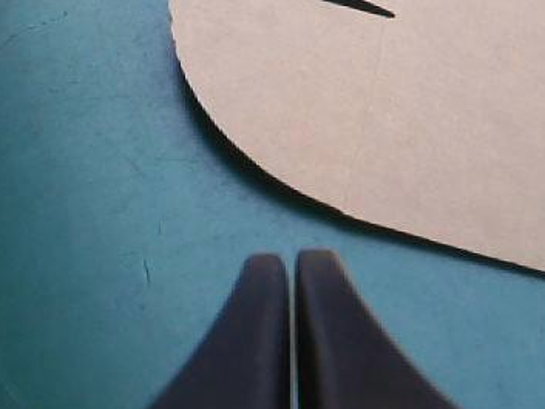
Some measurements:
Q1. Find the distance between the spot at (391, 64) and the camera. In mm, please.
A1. about 323 mm

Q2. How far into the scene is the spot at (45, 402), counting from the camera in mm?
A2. about 252 mm

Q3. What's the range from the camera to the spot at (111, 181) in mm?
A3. about 290 mm

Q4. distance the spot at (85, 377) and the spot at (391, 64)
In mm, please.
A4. about 173 mm

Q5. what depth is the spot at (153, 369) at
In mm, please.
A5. about 258 mm

